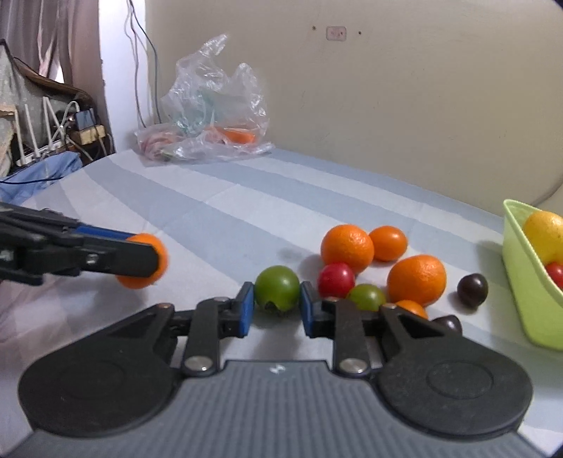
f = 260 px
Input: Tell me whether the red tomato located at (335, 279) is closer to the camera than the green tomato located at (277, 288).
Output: No.
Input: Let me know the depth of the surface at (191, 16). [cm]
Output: 44.4 cm.
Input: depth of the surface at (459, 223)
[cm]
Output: 25.5 cm.
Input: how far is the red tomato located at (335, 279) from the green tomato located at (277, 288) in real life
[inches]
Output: 1.7 in.
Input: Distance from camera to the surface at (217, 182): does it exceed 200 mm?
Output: Yes.
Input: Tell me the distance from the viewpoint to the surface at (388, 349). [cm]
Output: 6.8 cm.
